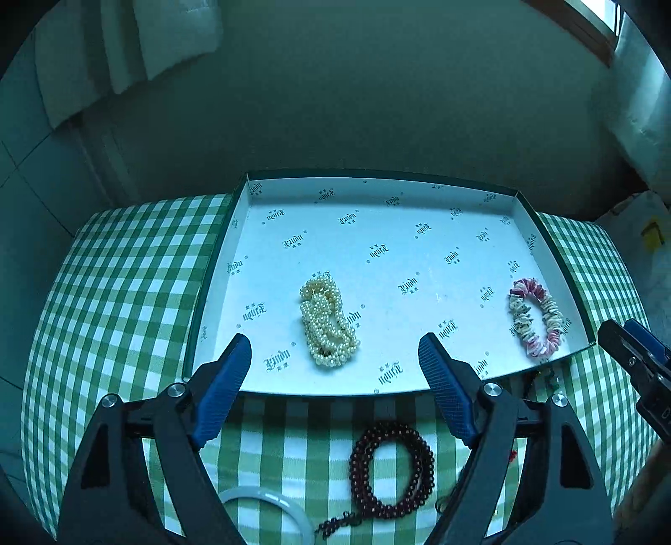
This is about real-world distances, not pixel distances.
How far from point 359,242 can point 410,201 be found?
0.283 feet

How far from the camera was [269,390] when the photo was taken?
154mm

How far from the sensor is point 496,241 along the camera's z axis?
9.63 inches

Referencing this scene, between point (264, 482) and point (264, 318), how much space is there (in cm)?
11.9

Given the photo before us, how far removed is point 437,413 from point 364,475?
0.216 ft

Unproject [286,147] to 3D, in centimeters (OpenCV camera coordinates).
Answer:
(-10.0, -24.9, 46.9)

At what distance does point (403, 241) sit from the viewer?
23.6 cm

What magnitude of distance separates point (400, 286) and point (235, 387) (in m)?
0.154

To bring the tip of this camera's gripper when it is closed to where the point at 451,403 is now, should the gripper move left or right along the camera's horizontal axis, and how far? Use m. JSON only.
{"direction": "right", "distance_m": 0.040}

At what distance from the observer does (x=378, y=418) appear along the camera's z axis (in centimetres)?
14.7

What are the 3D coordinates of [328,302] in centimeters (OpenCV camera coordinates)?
(-0.5, 2.2, 18.5)

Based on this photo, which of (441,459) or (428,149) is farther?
(428,149)

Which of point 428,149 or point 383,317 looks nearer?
point 383,317

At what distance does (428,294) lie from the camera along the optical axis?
20.3 centimetres

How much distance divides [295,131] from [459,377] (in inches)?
19.30

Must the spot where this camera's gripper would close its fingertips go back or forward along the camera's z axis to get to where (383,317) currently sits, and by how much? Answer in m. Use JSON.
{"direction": "forward", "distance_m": 0.059}

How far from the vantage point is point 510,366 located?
16.4 centimetres

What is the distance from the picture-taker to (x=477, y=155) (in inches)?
18.09

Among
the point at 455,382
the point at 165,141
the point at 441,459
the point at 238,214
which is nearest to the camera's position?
the point at 455,382

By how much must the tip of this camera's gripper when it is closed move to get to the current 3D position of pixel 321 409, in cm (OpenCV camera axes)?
(-0.9, 5.4, 1.9)

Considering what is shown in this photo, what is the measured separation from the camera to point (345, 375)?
6.42 inches

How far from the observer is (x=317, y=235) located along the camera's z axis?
0.235 meters

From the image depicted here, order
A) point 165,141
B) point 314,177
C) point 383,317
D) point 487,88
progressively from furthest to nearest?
1. point 165,141
2. point 487,88
3. point 314,177
4. point 383,317

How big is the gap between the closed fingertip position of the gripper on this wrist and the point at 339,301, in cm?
5.6

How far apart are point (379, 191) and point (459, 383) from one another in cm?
22.5

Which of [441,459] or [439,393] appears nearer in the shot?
[439,393]

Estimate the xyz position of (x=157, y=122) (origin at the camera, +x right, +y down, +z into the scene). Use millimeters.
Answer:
(-375, -315, 376)
